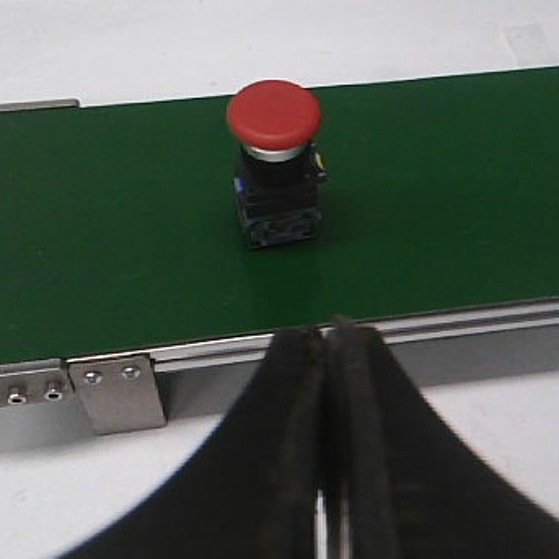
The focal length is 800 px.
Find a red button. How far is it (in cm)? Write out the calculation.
Location: (274, 114)
Endpoints: (227, 115), (320, 115)
Span in the image = 320 - 227 = 93 px
Actual span ≈ 3.7 cm
Depth = focal length × actual span / span in the image = 800 × 3.7 / 93 = 31.8 cm
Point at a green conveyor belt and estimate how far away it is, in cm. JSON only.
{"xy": [74, 232], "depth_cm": 36.9}
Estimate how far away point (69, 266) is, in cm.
35.6
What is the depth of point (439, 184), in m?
0.394
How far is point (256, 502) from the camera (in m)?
0.072
